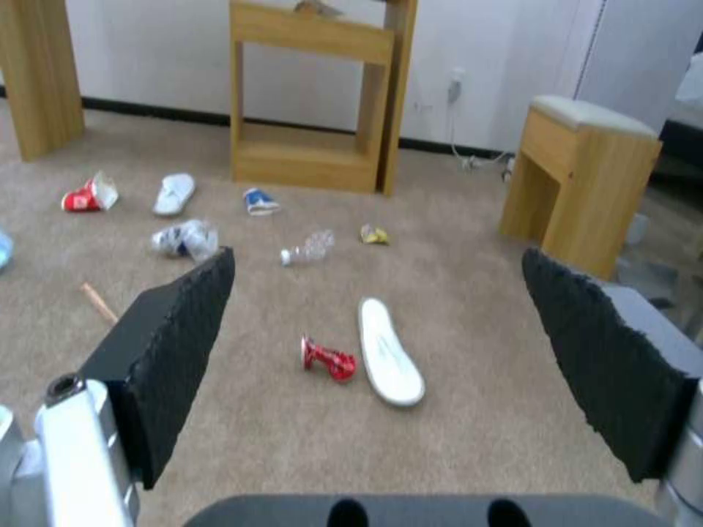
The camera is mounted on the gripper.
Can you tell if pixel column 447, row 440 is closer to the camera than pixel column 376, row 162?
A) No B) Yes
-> B
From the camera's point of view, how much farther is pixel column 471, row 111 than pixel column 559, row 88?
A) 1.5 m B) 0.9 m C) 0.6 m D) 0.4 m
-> C
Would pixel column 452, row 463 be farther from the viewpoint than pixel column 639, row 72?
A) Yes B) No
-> B
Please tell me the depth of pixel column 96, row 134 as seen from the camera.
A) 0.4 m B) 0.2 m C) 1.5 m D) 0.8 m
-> C
